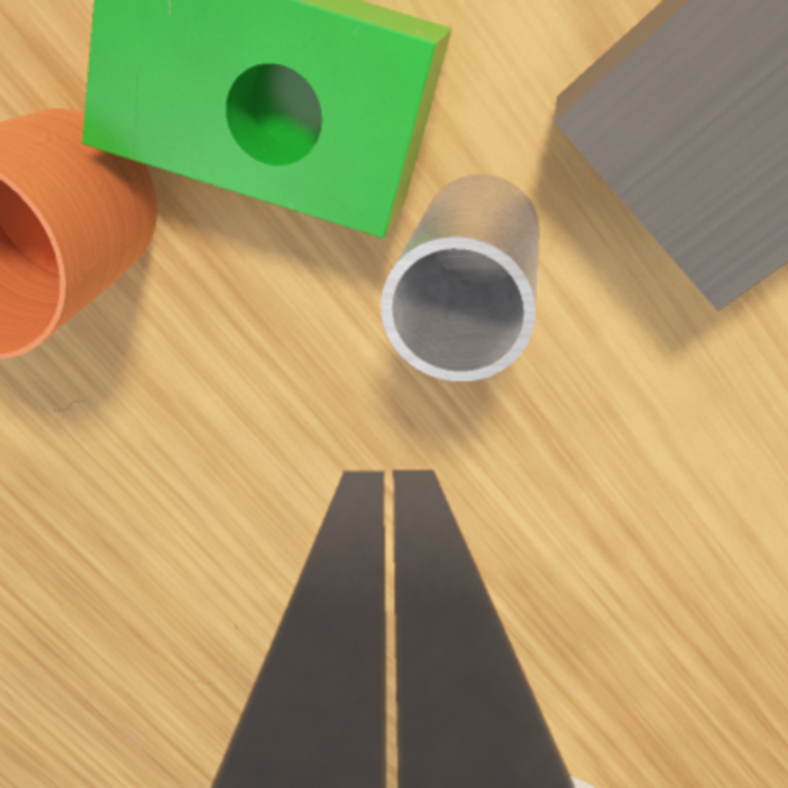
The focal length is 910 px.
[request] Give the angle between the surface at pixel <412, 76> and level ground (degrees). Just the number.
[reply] 0
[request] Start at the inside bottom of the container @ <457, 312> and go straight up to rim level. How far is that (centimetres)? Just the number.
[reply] 6
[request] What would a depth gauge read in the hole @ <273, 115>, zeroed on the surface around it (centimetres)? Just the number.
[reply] 2
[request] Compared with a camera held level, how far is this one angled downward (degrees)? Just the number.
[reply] 61
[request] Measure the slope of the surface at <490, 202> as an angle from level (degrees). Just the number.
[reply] 89
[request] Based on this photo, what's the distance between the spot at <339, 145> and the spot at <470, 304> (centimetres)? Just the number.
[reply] 6
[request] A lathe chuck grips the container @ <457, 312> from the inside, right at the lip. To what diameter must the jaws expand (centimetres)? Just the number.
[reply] 3
